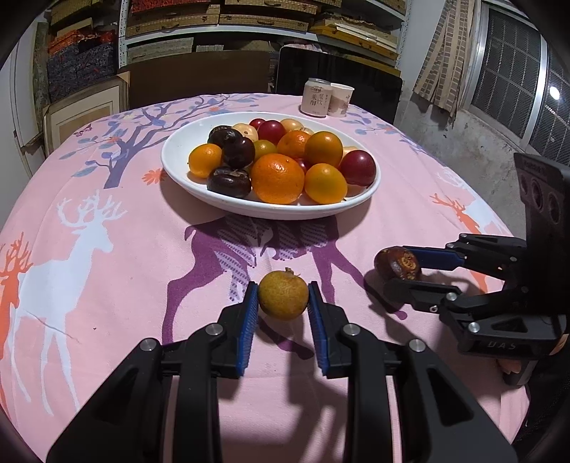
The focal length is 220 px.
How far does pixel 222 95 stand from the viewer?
483 mm

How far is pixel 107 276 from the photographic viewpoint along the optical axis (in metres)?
0.129

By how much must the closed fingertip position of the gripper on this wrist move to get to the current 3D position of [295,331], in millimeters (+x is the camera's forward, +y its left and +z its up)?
(2, -9, -28)

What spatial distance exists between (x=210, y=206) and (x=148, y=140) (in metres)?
0.210

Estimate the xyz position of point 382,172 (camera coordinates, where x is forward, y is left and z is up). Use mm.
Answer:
(298, -152, 95)

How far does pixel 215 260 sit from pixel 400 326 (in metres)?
0.152

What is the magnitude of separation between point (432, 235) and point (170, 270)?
0.270 m

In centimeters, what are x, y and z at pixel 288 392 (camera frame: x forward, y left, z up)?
(10.4, -0.4, -9.2)

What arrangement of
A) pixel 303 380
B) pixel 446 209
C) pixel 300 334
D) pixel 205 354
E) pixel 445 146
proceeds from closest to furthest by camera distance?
1. pixel 205 354
2. pixel 303 380
3. pixel 300 334
4. pixel 446 209
5. pixel 445 146

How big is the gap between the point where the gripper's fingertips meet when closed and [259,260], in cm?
4.1

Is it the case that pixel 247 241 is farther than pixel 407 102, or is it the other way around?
pixel 407 102

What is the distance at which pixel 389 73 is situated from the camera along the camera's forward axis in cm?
112.7

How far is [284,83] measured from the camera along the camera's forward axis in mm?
1048

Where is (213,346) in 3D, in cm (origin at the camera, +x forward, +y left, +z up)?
(7.1, 2.5, -4.1)

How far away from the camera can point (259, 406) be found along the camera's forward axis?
0.095 m

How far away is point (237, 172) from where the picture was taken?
18.8 centimetres

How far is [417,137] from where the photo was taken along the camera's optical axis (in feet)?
4.372

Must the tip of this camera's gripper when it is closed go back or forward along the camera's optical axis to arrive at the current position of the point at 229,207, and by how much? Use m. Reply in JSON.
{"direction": "forward", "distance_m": 0.027}

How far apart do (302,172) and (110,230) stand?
0.188 meters

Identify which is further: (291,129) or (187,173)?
(291,129)

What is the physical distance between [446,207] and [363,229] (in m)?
0.175

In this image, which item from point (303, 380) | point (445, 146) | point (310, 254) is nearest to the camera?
point (303, 380)

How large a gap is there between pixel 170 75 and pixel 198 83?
18.1 cm

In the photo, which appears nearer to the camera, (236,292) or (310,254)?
(236,292)

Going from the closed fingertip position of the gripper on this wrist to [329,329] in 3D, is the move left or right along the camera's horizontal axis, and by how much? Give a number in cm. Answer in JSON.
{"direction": "right", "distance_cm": 1.9}

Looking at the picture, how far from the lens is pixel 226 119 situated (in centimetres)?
29.6

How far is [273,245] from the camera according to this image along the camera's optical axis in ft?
0.579
